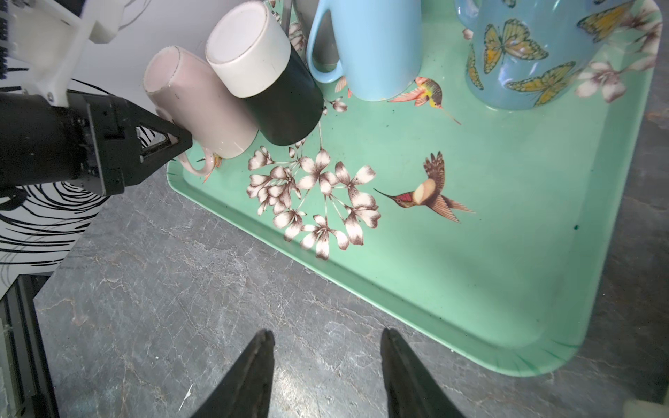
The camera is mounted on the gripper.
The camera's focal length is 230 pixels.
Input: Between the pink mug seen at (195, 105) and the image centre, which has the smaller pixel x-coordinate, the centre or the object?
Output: The object.
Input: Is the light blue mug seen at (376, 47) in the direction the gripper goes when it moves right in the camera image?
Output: Yes.
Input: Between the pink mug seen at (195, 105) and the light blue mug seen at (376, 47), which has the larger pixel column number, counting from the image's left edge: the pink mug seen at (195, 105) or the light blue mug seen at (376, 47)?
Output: The light blue mug.
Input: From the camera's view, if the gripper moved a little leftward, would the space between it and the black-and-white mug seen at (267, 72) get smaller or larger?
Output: Smaller.
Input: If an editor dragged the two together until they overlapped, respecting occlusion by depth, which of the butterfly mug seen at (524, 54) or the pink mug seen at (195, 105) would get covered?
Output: The pink mug.
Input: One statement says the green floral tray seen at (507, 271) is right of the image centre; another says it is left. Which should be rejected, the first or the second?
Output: The second.
